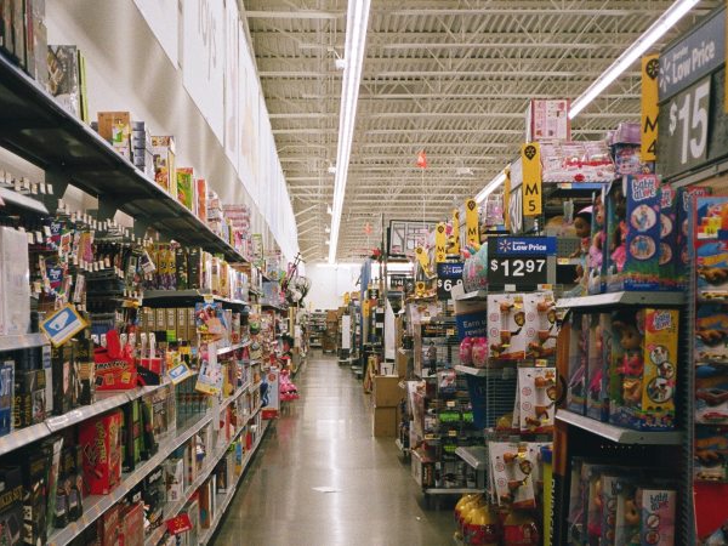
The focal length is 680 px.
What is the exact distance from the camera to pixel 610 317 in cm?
233

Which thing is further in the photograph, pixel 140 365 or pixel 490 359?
pixel 490 359

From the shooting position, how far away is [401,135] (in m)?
18.0

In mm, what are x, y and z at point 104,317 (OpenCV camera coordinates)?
(-1081, 185, 2847)

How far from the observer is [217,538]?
4972mm

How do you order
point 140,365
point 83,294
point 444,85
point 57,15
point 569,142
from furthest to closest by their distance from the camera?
point 444,85 → point 569,142 → point 57,15 → point 140,365 → point 83,294

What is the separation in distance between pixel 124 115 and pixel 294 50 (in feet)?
32.8

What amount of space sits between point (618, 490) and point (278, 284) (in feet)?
32.8

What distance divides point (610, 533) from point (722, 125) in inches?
53.7

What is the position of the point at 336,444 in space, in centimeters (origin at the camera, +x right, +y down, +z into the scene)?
(-35, 218, 868)

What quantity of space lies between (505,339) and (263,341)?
572 cm

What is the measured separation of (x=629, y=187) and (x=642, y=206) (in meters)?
0.08

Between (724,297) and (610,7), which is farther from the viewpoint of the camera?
(610,7)

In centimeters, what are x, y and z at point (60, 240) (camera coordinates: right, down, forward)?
(-102, -11, 228)

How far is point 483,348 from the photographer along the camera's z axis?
4.11 m

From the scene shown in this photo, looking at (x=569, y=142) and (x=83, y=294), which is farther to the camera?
(x=569, y=142)

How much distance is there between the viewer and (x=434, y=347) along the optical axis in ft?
20.4

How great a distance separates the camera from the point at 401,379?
901 centimetres

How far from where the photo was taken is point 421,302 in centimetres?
749

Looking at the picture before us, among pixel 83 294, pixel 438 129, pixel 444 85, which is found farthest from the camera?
pixel 438 129

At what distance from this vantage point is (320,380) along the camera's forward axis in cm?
1742

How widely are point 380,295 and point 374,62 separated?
4707 millimetres

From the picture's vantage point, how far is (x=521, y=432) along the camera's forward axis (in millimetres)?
3927
